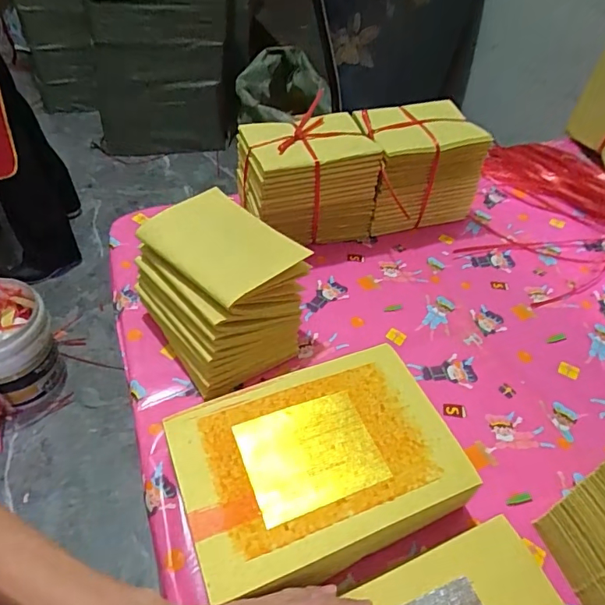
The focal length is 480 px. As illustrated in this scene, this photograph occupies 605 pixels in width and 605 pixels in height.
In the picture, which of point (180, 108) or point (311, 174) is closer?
point (311, 174)

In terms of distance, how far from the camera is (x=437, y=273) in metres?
0.646

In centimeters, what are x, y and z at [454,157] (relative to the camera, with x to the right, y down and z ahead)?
(20.0, -19.2, 63.5)

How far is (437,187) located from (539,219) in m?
0.185

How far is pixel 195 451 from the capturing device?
395mm

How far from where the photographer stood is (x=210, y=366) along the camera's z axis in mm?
466

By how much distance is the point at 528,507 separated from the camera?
44.0 centimetres

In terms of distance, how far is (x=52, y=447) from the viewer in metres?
1.239

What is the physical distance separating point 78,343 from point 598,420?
4.452ft

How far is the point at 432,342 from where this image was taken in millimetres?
566

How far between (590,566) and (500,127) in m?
1.892

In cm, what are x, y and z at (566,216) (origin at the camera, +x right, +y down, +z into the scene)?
(40.2, -13.1, 73.3)

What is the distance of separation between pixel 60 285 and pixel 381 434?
1.491m

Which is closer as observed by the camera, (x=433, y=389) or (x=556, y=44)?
(x=433, y=389)

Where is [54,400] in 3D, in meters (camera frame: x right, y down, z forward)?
(-0.682, 0.269, 1.321)

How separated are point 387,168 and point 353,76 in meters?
0.722

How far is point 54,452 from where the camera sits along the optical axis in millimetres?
1225

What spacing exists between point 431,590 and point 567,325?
0.373 m

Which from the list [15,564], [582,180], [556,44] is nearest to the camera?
[15,564]

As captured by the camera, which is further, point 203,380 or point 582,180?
point 582,180

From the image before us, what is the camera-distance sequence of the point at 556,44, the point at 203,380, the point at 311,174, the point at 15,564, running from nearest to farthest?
the point at 15,564 → the point at 203,380 → the point at 311,174 → the point at 556,44

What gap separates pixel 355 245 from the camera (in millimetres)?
674

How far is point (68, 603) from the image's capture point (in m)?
0.279
